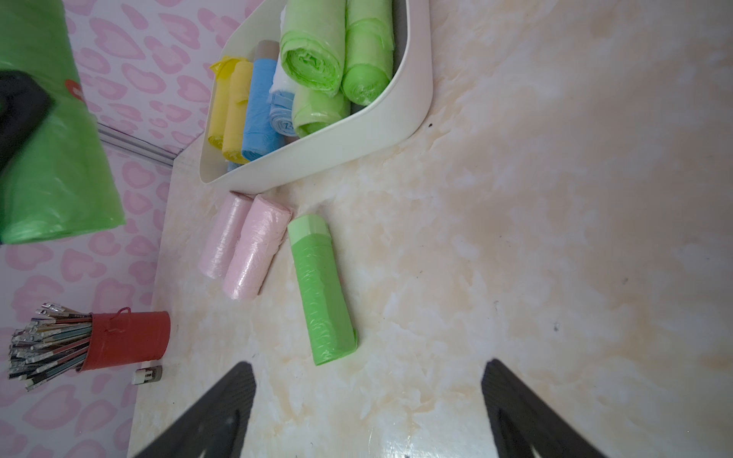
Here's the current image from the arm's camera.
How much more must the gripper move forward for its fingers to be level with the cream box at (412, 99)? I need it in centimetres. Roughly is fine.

19

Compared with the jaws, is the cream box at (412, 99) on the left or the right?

right

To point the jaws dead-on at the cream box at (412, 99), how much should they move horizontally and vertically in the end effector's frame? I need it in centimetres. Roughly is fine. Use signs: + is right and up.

(4, 8)

